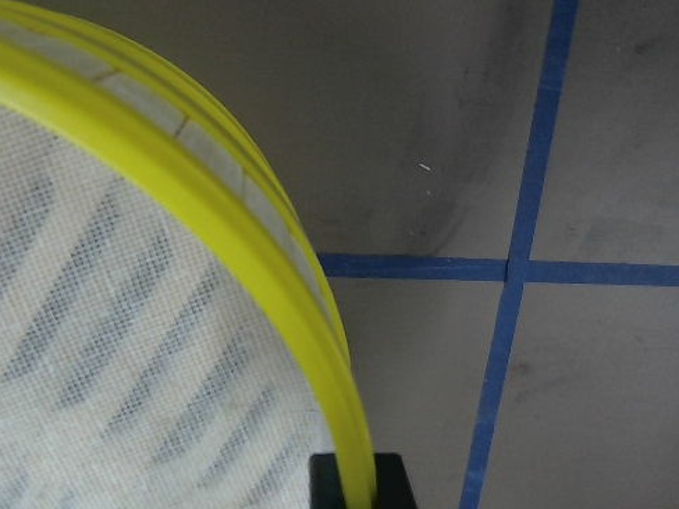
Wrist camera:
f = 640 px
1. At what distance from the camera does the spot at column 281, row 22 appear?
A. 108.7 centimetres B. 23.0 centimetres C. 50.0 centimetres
B. 23.0 centimetres
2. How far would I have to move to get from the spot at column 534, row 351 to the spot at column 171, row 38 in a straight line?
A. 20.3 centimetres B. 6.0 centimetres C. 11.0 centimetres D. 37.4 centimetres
A. 20.3 centimetres
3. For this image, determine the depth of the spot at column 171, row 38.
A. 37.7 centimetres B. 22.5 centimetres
B. 22.5 centimetres
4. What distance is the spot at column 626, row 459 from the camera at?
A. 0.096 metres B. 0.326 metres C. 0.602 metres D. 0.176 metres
B. 0.326 metres
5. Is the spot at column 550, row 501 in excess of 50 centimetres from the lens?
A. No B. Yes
A. No
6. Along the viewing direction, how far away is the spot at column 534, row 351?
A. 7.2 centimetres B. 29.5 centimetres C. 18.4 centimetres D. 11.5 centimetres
B. 29.5 centimetres
